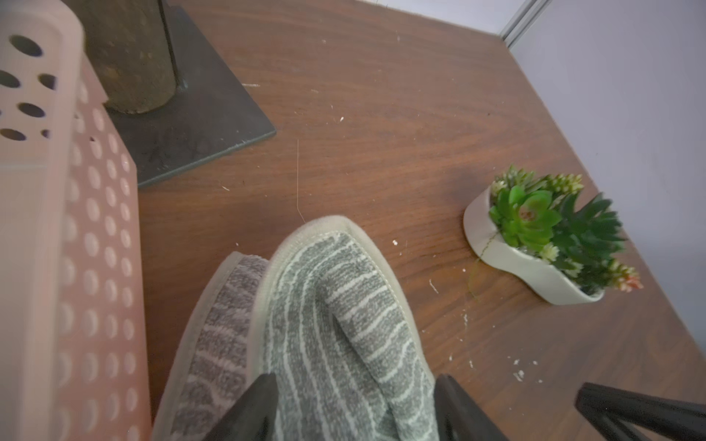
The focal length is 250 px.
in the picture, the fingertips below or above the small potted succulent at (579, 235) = Below
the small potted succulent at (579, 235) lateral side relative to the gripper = Right
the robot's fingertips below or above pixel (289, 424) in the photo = Above
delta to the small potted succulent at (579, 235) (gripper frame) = 0.224 m to the right, 0.025 m down, 0.153 m forward
